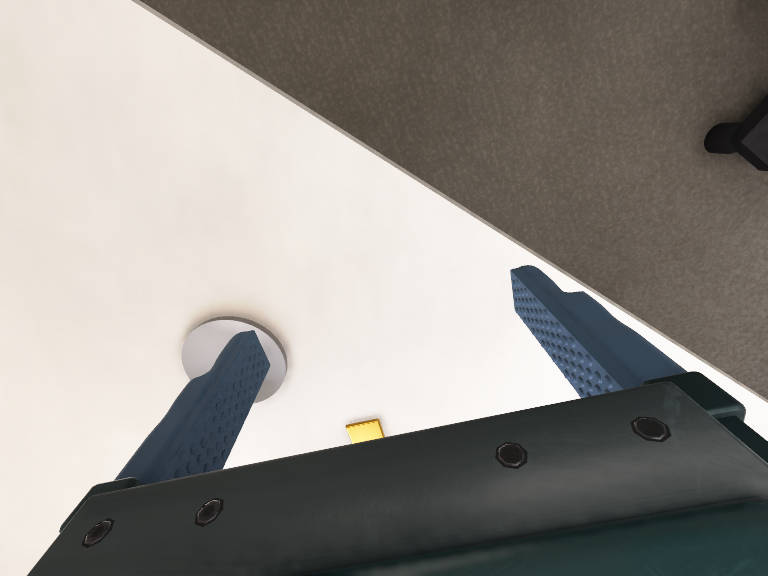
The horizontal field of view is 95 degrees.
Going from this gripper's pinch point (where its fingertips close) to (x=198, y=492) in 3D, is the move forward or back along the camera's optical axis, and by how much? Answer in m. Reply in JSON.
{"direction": "back", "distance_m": 0.089}

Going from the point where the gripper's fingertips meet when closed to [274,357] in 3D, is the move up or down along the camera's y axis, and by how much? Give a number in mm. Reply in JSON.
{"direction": "down", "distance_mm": 32}

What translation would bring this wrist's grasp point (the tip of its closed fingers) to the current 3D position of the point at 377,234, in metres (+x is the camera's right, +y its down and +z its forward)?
(-0.004, -0.045, 0.052)

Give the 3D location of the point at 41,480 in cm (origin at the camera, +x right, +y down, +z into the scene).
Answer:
(-27.5, 15.5, 28.3)

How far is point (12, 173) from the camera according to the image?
0.619 ft

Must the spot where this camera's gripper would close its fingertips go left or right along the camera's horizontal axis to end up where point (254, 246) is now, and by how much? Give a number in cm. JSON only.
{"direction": "left", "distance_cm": 7.6}

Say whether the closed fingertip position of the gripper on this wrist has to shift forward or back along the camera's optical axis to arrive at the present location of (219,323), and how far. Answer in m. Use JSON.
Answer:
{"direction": "forward", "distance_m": 0.069}

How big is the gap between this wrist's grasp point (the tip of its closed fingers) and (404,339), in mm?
85

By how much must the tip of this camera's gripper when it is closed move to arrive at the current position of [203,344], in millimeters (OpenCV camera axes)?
(-116, 23, 75)

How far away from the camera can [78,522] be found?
64mm

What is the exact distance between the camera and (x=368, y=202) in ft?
0.65

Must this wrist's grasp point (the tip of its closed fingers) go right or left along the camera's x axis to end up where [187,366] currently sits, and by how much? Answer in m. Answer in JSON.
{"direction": "left", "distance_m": 0.131}

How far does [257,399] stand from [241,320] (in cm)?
6.2

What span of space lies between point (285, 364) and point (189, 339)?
0.06 m

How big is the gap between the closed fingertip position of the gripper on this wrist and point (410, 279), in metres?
0.07

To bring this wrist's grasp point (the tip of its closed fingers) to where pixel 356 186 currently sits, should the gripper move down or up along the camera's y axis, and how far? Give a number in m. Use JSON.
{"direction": "up", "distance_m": 0.070}

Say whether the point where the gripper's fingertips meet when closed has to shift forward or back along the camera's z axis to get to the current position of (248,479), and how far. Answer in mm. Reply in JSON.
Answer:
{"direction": "back", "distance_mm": 89}

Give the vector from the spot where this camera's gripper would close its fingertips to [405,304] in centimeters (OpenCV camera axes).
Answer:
(1.4, -0.3, 7.1)

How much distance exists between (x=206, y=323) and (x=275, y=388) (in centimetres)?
6.3

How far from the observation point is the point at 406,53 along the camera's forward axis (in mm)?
795
